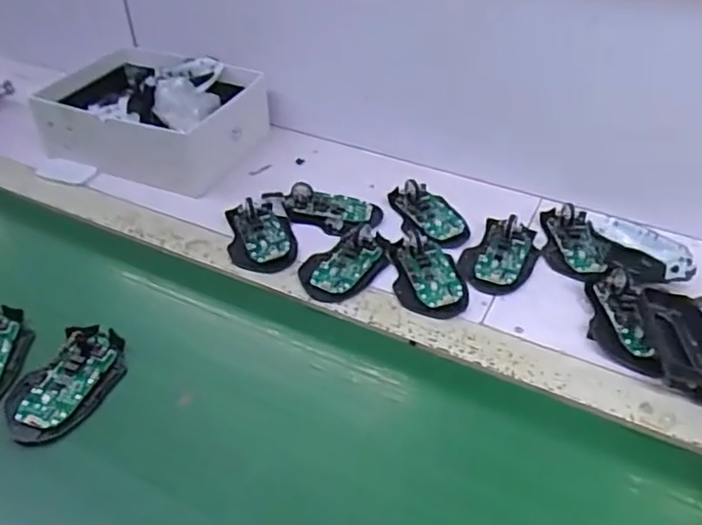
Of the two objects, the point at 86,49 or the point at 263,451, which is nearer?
the point at 263,451

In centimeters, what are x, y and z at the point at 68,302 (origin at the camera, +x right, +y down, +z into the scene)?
(-28.3, 4.1, 61.8)

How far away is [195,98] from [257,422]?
17.50 inches

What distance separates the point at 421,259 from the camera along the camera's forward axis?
2.131 ft

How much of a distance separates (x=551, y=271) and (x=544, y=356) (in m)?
0.117

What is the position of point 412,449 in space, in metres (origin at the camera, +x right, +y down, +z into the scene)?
(0.050, 0.151, 0.499)

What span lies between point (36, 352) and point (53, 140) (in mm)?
336

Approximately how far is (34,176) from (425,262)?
509 millimetres

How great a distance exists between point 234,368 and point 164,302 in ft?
0.406

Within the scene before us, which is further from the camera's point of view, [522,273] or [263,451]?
[522,273]

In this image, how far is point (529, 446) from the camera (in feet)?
1.716

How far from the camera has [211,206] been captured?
2.434 feet

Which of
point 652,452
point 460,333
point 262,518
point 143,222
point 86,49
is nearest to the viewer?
point 262,518

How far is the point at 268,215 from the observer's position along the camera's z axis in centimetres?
71.2

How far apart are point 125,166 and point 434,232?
15.95 inches

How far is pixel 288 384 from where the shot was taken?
0.532m

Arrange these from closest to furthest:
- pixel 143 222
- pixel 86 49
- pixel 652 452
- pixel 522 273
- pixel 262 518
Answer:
pixel 262 518
pixel 652 452
pixel 522 273
pixel 143 222
pixel 86 49

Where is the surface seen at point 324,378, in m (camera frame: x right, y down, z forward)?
(-0.023, 0.102, 0.539)

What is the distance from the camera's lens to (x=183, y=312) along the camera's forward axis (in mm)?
594

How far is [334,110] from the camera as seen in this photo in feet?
3.336

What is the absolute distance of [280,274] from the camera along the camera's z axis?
64.6 centimetres

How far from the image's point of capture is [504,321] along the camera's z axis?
60.7cm

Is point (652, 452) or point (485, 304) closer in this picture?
point (652, 452)
